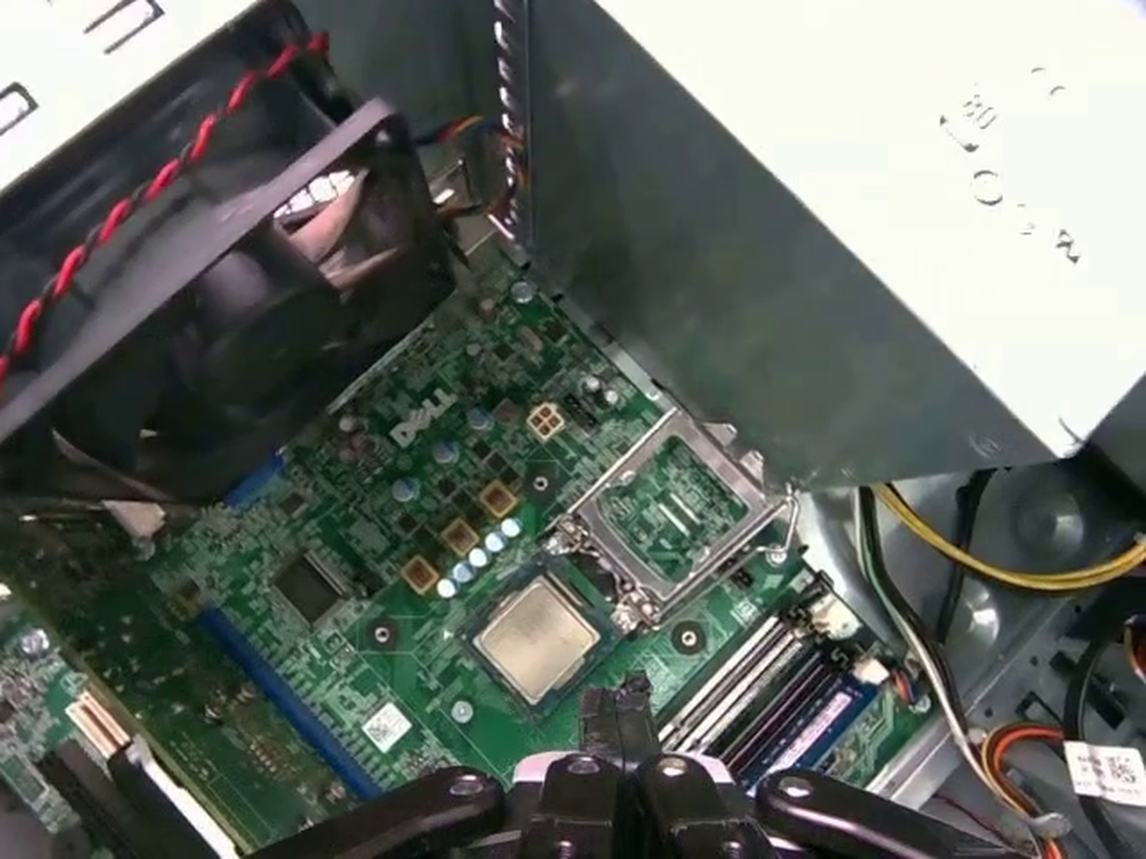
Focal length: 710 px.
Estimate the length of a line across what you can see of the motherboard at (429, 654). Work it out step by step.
Real span: about 18.0 cm
Edge pixels: (182, 785), (762, 479)
Apparent span = sqrt((762 - 182)^2 + (785 - 479)^2) = 656 px
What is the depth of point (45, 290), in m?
0.104
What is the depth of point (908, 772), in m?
0.251
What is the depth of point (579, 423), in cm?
25.2
